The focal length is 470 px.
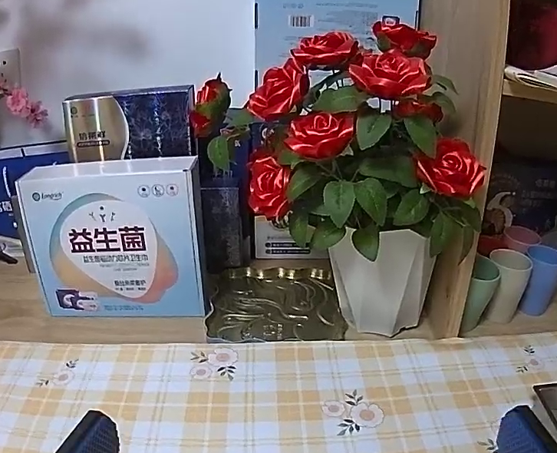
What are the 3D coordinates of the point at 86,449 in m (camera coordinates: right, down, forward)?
(-0.043, 0.047, 0.089)

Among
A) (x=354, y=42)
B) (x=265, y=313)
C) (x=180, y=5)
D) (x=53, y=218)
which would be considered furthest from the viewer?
(x=180, y=5)

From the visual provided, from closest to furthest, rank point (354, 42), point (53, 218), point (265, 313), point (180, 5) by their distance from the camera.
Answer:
point (354, 42) → point (53, 218) → point (265, 313) → point (180, 5)

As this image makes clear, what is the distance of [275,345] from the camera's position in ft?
1.992

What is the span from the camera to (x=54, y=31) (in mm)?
803

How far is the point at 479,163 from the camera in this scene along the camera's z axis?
475 mm

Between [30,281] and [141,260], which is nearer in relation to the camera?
[141,260]

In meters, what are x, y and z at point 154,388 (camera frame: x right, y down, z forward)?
(-0.151, 0.192, 0.531)

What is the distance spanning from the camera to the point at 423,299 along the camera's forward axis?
2.136 ft

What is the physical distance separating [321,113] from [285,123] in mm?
50

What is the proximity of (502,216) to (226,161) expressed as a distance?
19.82 inches

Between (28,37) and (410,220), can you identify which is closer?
(410,220)

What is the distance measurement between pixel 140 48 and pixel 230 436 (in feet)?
2.282

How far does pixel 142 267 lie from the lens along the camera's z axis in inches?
26.63

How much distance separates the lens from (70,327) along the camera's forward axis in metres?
0.688

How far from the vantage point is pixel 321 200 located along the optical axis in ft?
1.699

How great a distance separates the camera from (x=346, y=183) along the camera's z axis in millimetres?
479

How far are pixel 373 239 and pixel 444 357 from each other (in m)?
0.203

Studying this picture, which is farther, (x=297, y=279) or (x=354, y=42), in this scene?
(x=297, y=279)

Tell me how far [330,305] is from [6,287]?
0.608m

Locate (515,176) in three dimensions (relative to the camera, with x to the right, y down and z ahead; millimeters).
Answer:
(408, -95, 743)

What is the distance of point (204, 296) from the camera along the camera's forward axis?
27.85 inches

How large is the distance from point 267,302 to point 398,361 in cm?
25.3
